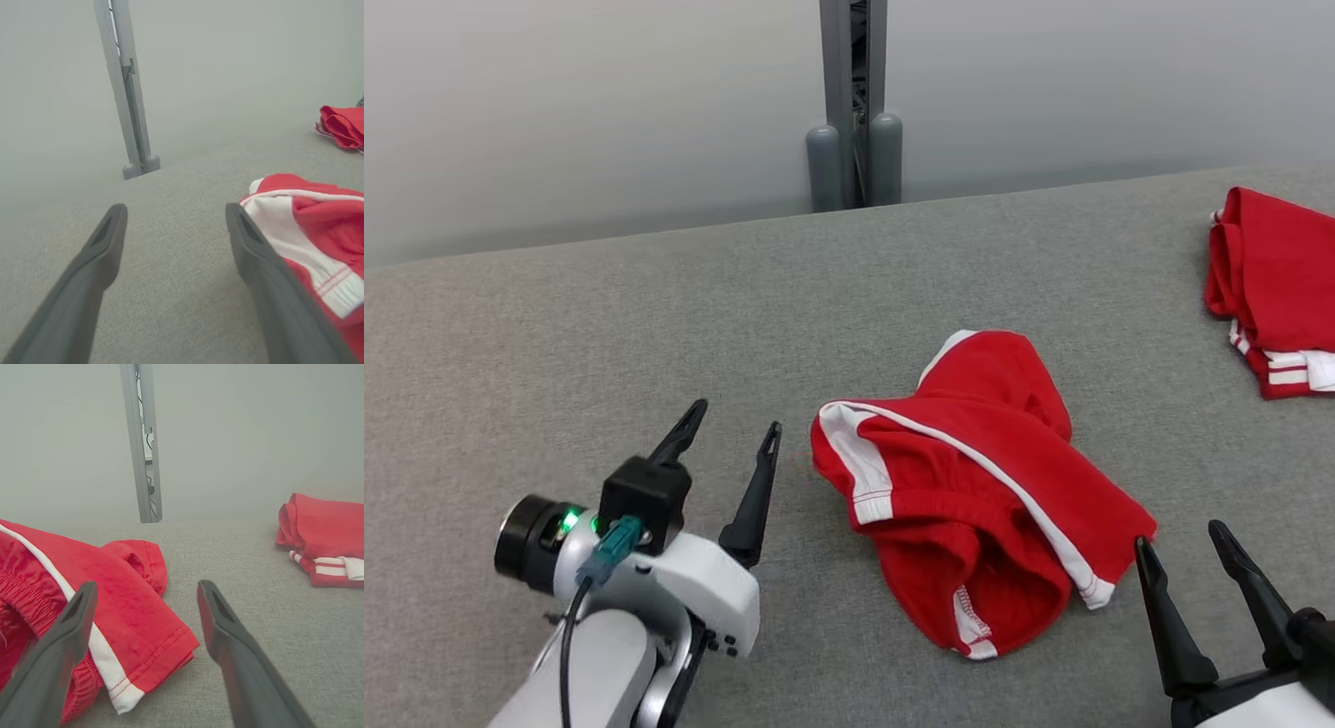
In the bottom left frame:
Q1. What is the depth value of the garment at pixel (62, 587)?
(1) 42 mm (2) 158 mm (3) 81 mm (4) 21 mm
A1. 2

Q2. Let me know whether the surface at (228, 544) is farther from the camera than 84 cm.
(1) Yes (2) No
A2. 2

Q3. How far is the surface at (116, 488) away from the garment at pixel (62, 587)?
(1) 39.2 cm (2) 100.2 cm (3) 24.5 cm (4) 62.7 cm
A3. 4

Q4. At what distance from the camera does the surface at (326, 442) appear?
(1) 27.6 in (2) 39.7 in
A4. 1

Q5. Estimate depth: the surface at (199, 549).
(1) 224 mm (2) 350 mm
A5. 2

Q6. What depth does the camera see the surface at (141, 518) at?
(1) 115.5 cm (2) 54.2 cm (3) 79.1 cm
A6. 3

